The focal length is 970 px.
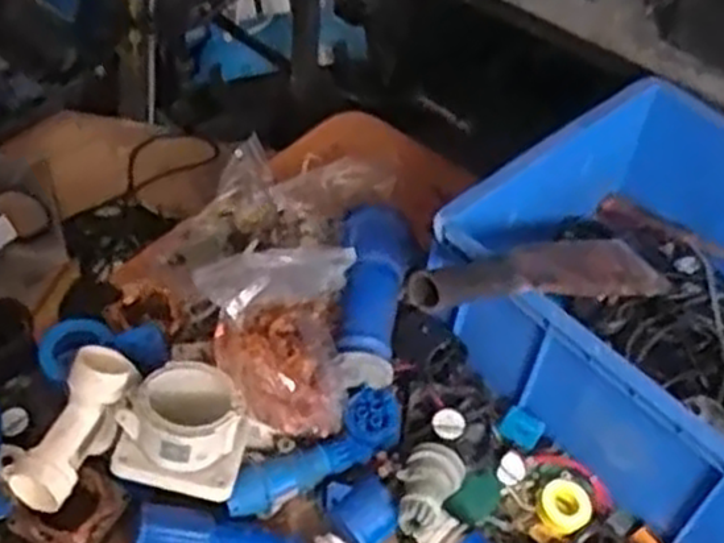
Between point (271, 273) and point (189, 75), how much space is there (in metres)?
1.11

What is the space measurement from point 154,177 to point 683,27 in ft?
2.65

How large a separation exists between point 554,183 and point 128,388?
48.6cm

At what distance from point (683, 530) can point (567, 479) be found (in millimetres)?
107

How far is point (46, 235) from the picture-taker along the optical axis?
139.9cm

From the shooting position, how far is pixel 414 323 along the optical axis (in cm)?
95.7

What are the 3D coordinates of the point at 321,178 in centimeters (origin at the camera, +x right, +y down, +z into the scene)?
(-4.8, -10.9, 114.0)

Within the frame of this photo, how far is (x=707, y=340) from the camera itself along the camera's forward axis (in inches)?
37.81

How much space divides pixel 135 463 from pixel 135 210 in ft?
2.43

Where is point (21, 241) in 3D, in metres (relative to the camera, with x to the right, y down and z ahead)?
(-0.493, -0.043, 1.388)

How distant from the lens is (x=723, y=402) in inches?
36.74

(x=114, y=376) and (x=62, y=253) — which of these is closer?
(x=114, y=376)

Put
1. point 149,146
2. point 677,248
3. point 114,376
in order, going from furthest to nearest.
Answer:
1. point 149,146
2. point 677,248
3. point 114,376

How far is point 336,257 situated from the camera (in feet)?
2.85

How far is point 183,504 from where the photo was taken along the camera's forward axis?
0.82m

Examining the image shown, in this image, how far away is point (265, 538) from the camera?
0.83 metres

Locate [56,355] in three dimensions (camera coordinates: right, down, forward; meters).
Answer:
(-0.299, 0.082, 0.938)

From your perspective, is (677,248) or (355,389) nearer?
(355,389)

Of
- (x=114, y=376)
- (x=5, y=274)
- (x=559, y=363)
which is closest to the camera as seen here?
(x=114, y=376)

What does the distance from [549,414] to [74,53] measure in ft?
5.30

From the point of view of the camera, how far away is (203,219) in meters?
1.10

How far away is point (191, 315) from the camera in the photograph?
1.03 metres

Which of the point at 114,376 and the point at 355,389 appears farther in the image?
the point at 355,389
